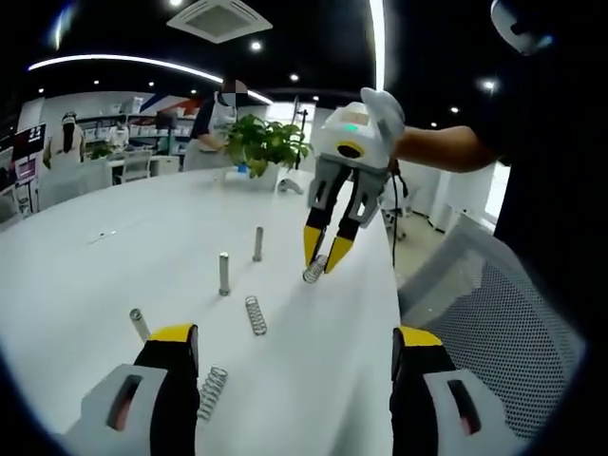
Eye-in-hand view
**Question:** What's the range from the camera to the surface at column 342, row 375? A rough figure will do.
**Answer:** About 0.16 m.

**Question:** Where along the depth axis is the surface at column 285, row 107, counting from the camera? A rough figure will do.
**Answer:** I'd estimate 4.68 m.

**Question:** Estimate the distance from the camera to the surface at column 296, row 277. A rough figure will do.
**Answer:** The depth is 0.30 m.

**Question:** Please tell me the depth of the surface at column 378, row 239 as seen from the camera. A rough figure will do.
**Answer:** The surface at column 378, row 239 sits about 0.51 m away.

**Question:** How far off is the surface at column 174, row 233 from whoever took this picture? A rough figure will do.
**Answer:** Roughly 0.36 m from the viewpoint.

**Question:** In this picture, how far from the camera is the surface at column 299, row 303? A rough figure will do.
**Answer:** It's 0.25 m away.

